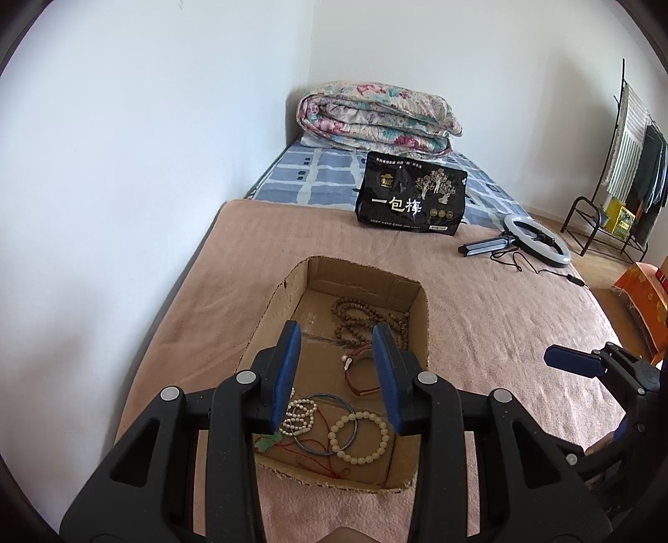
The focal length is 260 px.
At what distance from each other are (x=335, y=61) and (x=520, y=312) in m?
1.515

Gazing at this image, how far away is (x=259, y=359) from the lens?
0.093 m

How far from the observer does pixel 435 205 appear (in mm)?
514

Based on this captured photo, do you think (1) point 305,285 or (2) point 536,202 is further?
(2) point 536,202

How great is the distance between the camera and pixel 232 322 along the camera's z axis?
319mm

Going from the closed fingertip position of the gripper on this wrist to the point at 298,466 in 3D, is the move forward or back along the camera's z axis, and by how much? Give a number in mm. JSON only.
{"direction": "forward", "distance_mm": 59}

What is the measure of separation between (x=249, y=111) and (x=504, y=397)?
2.405ft

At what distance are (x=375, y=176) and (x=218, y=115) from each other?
34.8 centimetres

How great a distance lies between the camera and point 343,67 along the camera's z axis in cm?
117.4

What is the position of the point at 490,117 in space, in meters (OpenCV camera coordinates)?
(1.029, -0.967, 1.268)

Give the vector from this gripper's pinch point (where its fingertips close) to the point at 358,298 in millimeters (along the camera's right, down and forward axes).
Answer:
(34, 16, 235)

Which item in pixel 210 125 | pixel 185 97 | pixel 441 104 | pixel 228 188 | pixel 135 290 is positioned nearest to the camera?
pixel 135 290

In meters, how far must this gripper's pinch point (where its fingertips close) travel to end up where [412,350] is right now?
0.195

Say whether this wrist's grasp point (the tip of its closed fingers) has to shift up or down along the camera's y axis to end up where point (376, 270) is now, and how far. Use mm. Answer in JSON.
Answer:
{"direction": "up", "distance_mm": 26}

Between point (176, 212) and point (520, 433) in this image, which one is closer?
point (520, 433)

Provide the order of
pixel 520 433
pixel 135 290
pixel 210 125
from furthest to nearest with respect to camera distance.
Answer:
pixel 210 125 > pixel 135 290 > pixel 520 433

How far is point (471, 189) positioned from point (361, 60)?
0.998 meters

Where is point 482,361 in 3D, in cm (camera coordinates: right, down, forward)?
(20.8, 13.8, 30.1)

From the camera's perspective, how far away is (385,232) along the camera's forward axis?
0.529 metres

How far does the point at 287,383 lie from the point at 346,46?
1634 millimetres

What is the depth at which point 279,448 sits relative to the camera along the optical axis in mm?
201

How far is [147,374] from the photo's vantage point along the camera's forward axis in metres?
0.232

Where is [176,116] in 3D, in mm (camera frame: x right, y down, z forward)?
(-241, -225, 290)

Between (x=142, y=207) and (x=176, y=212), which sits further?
(x=176, y=212)

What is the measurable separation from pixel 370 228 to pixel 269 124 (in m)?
0.536

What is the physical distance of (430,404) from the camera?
0.213 ft

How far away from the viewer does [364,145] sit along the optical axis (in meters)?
1.042
